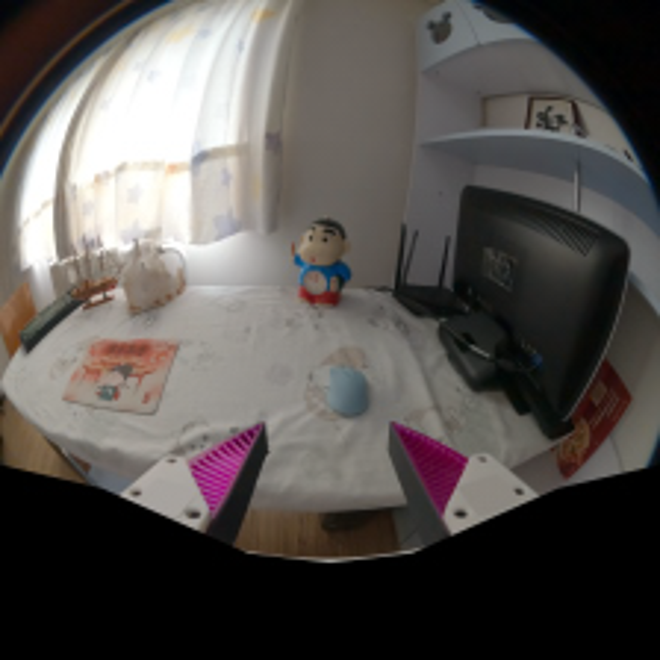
What's the camera depth reading for the spot at (522, 201), in mm? No need to be exact. Digits only.
321
Distance of the spot at (360, 328) relative to the spot at (405, 287), in mm? No need to be exact. Digits only.
253
Tell me the distance from the camera to the spot at (375, 540). Give it in mm. No need to be exact. Digits only.
756
How far is the spot at (372, 192) from where the picture was taken, in mm? No need to be exact. Digits only.
835
So how far away from us is the spot at (405, 287) in this picture, in mm? No need to be exact. Digits only.
749
How far into the scene is the spot at (281, 231), counting from the camera, in mm? No need to be exact. Digits only.
879
